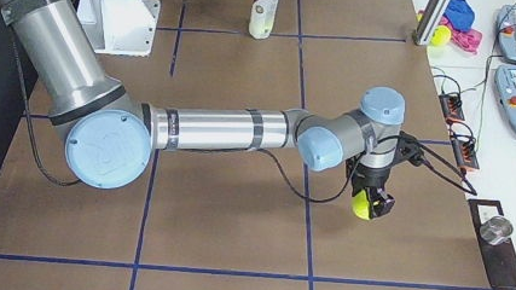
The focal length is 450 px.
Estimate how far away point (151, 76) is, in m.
1.36
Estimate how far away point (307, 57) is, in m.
1.41
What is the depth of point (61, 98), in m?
0.62
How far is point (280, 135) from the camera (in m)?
0.86
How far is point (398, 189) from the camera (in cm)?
114.3
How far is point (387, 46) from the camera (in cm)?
144.6
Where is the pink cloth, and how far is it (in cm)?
(470, 40), 158.1 cm
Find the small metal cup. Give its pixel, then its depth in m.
(496, 230), 1.087 m
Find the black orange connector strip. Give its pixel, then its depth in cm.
(464, 149), 128.7 cm
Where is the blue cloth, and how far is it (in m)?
(459, 13), 1.671 m
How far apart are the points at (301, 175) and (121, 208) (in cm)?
46.7
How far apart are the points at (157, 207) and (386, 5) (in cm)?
107.4
